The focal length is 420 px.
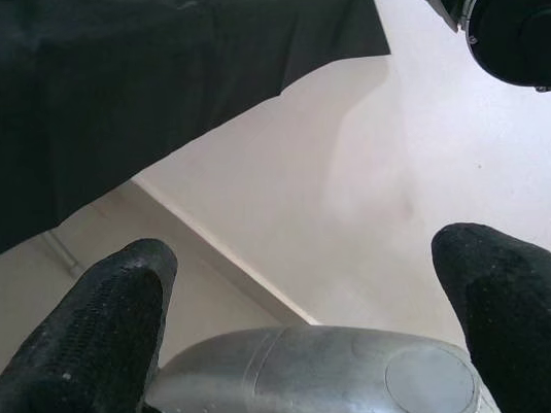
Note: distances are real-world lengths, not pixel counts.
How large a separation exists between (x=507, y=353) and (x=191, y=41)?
0.364 m

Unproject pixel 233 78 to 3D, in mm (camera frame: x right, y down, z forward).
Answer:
(-47, -142, 463)

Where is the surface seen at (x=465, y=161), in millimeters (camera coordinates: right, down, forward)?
(313, -75, 686)

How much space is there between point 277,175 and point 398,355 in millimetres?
621

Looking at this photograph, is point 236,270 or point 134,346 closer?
point 134,346

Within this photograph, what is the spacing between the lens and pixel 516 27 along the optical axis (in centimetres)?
18.7

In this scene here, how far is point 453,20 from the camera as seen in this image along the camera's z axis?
21.3 cm

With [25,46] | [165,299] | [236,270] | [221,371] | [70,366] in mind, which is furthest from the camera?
[236,270]

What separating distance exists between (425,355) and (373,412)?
51 millimetres

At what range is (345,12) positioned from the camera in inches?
23.30

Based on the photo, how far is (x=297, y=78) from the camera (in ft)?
1.912

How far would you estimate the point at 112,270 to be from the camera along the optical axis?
8.0cm

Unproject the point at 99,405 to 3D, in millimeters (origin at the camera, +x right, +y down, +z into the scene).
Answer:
(-26, 29, 61)

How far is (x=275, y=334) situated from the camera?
35.7cm

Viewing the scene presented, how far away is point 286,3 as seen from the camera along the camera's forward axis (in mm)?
477

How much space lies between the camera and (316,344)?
1.042ft

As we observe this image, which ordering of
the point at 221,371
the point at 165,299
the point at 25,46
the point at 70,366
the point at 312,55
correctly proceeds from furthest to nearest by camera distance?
1. the point at 312,55
2. the point at 221,371
3. the point at 25,46
4. the point at 165,299
5. the point at 70,366

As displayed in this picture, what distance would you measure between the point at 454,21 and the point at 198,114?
290 millimetres

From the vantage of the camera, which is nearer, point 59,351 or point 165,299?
point 59,351

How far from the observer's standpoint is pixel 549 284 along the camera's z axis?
6.8cm

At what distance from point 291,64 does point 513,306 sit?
20.70 inches

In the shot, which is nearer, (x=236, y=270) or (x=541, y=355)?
(x=541, y=355)

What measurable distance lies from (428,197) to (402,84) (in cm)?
21.4
